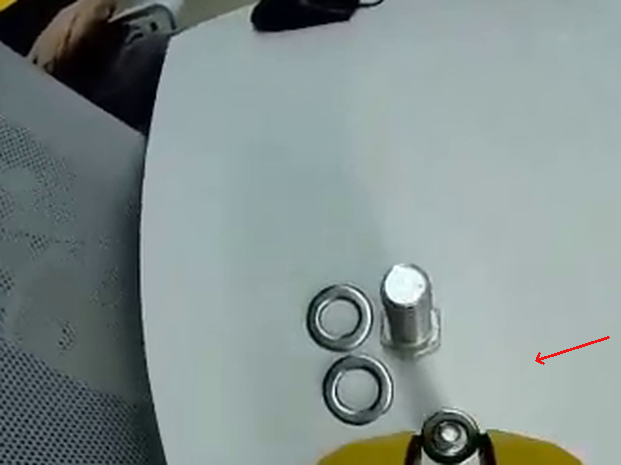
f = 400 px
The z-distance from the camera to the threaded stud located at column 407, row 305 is 134 millimetres.
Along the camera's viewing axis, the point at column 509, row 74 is 272 millimetres out.
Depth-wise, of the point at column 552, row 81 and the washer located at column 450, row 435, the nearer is the washer located at column 450, row 435.
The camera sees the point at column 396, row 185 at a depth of 240 millimetres.
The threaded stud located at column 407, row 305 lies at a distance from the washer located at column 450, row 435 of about 48 millimetres.
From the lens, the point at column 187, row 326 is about 230 millimetres away.
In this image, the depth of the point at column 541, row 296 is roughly 182 millimetres.
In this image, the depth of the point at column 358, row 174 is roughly 252 millimetres.
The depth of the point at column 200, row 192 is 281 millimetres.
